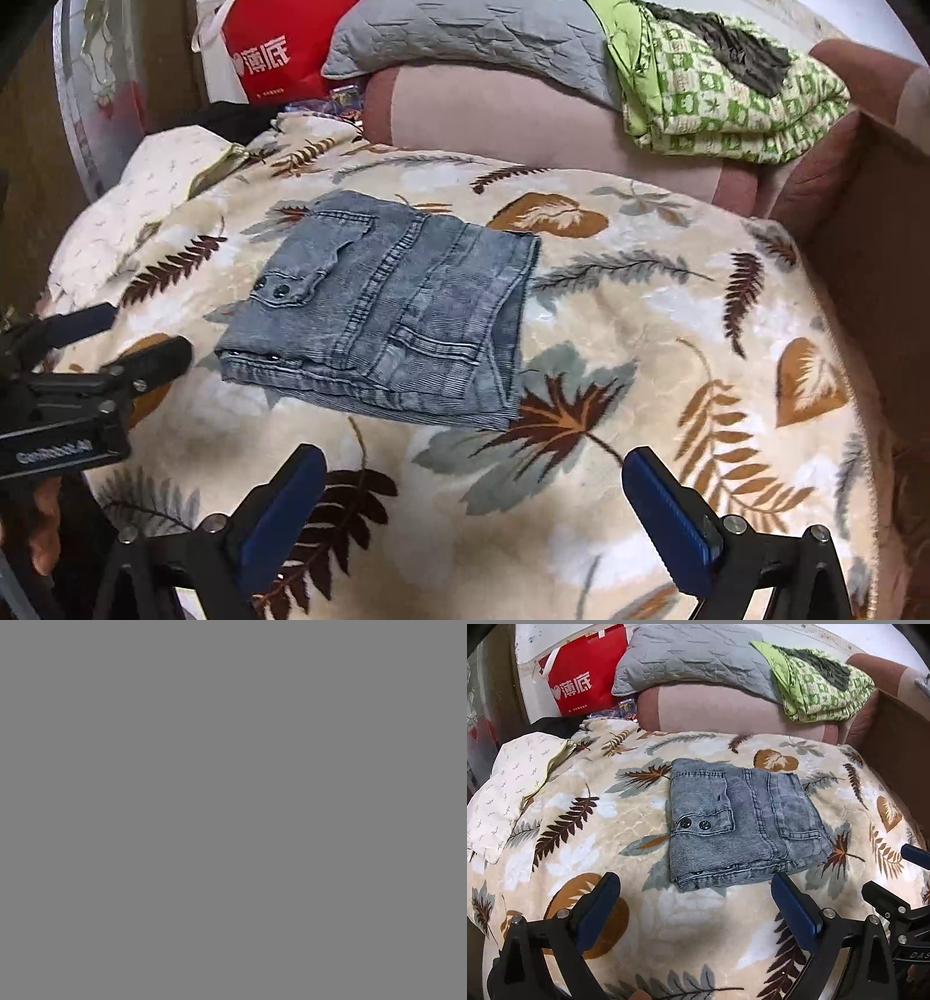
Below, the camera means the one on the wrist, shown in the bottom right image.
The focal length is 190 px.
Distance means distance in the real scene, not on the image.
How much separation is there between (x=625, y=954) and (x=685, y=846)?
0.470 feet

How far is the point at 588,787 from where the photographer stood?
34.6 cm

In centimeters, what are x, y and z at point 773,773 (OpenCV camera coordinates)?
(13.2, -6.8, 31.0)

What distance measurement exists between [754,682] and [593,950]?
2.445 ft

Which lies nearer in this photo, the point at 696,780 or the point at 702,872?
the point at 702,872

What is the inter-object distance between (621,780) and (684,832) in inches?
9.01

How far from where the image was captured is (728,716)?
0.575 metres

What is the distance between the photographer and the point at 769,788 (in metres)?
0.284

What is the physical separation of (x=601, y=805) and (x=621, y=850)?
0.115 m

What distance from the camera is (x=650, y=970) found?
0.453ft

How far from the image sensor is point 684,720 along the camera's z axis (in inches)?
23.32

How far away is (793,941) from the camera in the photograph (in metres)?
0.157

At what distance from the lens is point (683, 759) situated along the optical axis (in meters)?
0.334

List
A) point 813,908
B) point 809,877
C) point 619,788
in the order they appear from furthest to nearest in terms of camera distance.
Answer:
point 619,788 → point 809,877 → point 813,908

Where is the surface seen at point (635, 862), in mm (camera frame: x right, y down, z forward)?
(-84, 66, 236)

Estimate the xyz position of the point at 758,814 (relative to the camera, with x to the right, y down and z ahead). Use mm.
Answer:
(82, 3, 247)

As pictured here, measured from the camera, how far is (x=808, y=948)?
0.052 metres

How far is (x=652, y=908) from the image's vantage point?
0.623 ft

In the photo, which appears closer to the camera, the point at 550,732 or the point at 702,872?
the point at 702,872

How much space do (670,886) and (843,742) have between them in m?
0.842

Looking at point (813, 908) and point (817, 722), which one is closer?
point (813, 908)

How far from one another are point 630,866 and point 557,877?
11.9 cm

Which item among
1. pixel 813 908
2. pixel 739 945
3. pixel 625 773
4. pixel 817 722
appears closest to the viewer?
pixel 813 908
